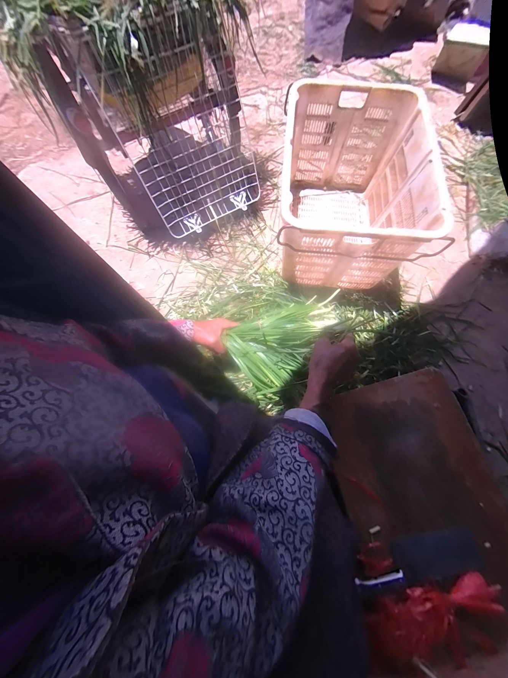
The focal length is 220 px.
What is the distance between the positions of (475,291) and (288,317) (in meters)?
1.105

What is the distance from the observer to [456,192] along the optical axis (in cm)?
117.0

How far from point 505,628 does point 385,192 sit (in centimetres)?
139.7

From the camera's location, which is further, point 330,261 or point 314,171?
point 314,171

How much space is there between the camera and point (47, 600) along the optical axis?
0.426 feet

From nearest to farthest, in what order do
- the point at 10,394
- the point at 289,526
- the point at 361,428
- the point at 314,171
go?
the point at 10,394 → the point at 289,526 → the point at 361,428 → the point at 314,171

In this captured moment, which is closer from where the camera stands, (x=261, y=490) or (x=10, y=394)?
(x=10, y=394)

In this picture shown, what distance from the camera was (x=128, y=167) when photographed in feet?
3.822

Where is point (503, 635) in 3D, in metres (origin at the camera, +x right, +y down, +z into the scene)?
(0.486, 0.577, 0.423)

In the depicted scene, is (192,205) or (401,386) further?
(192,205)

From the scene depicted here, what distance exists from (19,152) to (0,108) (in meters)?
0.424

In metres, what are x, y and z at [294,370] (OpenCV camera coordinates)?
(0.086, 0.067, 0.468)

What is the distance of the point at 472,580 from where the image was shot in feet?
1.449

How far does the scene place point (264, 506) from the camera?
25.6cm

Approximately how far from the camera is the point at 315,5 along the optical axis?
1425mm

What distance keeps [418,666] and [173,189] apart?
1.368 metres

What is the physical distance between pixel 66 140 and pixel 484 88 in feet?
7.827

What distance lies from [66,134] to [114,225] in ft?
2.342

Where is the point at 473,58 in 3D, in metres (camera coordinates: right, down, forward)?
(1.300, -1.656, 1.288)

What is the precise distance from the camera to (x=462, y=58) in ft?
4.317

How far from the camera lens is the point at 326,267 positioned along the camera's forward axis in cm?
81.5

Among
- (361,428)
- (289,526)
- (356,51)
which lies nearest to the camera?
(289,526)

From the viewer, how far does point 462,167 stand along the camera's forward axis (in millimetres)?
1205
